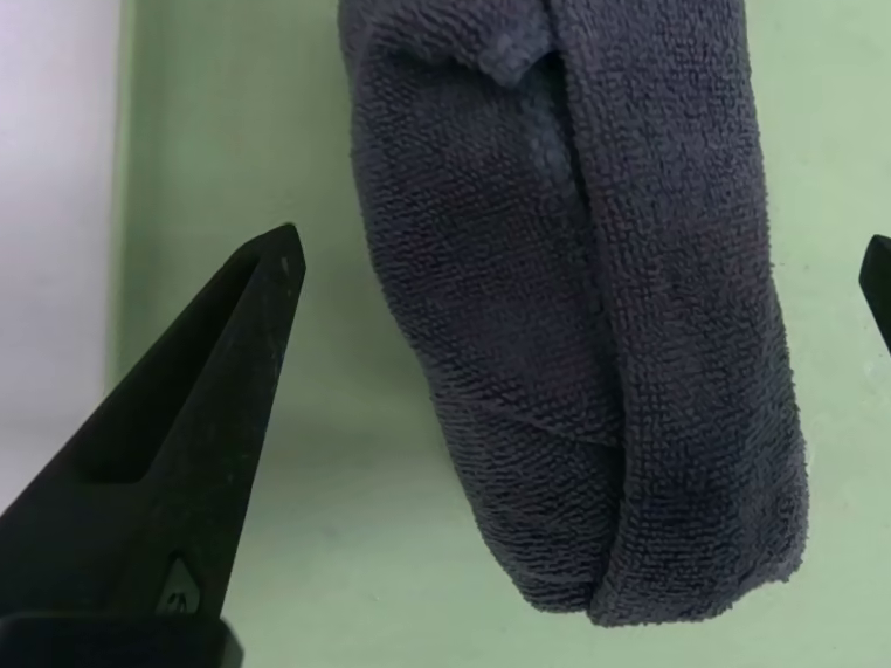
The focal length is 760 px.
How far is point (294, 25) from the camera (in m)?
0.15
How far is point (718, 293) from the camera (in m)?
0.11
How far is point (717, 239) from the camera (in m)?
0.11
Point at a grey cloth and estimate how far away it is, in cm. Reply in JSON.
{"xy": [555, 147], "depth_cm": 10.7}
